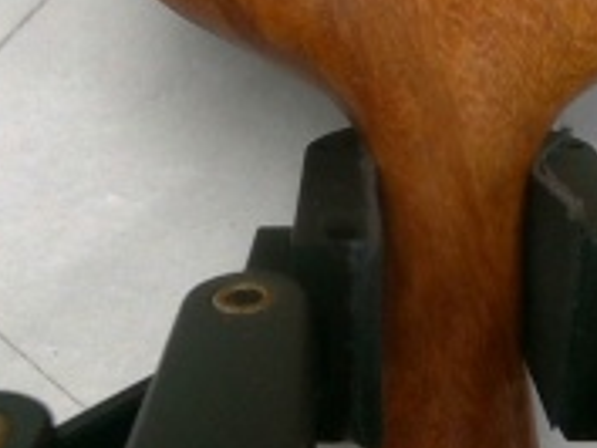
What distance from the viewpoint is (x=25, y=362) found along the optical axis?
112 mm

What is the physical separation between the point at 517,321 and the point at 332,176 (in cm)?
3.0

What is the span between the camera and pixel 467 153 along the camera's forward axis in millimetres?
87

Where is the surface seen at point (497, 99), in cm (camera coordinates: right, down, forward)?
(2.4, -1.5, 8.6)

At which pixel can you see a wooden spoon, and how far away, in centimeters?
(446,58), 8.6 centimeters

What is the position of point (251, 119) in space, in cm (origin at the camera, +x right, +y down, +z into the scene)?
(-0.7, -1.6, 11.4)

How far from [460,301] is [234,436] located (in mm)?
38

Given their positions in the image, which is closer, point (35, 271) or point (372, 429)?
point (372, 429)

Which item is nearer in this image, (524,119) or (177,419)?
(177,419)

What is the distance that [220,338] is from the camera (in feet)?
0.242

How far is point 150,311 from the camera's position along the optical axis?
112mm

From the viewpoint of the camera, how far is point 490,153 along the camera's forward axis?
87 millimetres

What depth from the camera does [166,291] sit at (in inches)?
4.43

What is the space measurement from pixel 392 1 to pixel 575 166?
0.030 meters

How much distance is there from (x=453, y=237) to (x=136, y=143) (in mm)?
52

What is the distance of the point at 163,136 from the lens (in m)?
0.115

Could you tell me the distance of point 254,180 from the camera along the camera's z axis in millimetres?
113

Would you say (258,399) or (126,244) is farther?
(126,244)
